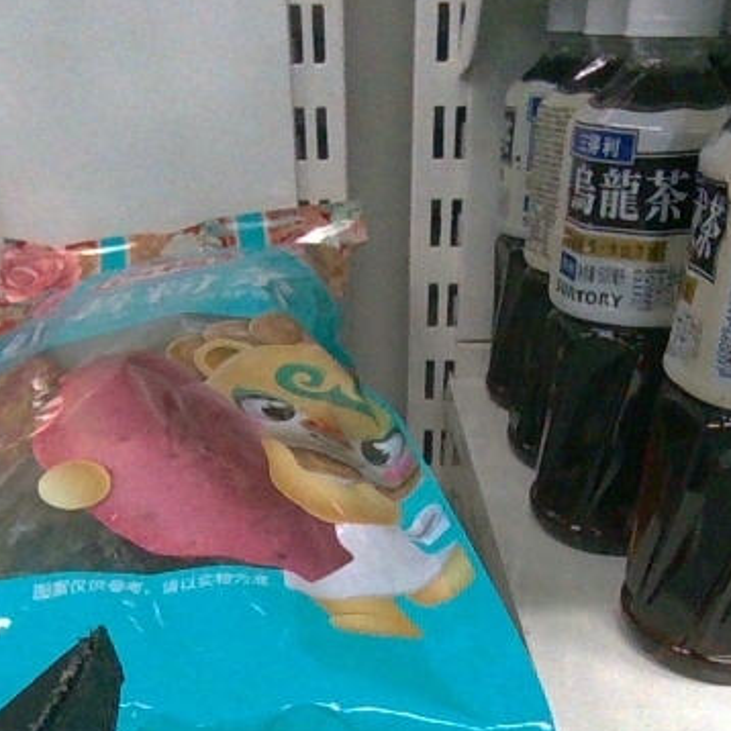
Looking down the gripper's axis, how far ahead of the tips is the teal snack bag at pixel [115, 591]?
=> 8.0cm.
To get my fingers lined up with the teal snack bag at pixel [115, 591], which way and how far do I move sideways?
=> Left by 7.1cm.
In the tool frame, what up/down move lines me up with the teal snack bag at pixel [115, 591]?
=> Down by 5.1cm.
